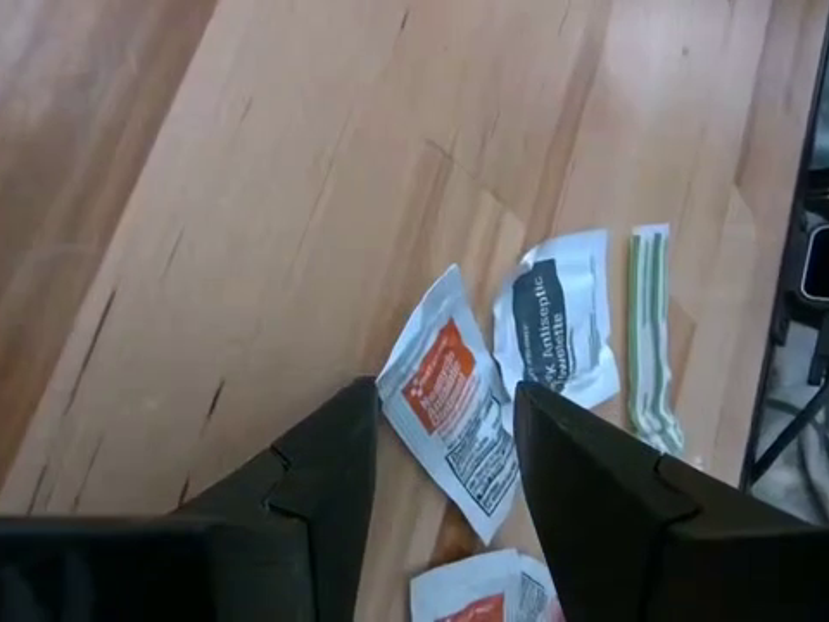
The distance between the camera and the red-marked packet near (448,415) comes out to 12.7 centimeters.
With the gripper as reference, the green-striped strip near (648,337) sits to the right.
The green-striped strip near (648,337) lies ahead of the gripper tips, along the gripper axis, by 8.2 centimeters.
